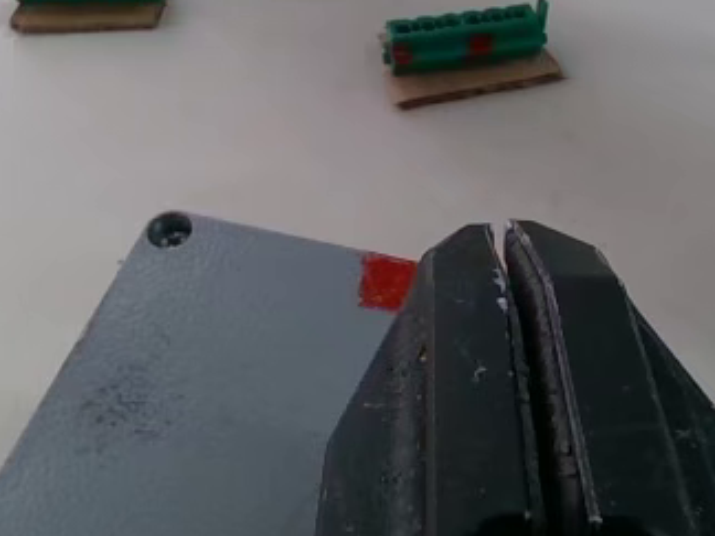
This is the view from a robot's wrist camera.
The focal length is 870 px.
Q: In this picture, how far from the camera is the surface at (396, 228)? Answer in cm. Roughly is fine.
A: 22
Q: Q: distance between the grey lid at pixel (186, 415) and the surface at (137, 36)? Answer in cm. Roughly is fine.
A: 17
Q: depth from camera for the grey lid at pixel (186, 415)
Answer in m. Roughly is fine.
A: 0.13
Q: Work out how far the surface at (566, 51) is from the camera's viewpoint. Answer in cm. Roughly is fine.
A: 26
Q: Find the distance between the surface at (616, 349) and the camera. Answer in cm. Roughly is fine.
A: 7
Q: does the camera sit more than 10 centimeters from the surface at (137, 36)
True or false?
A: true
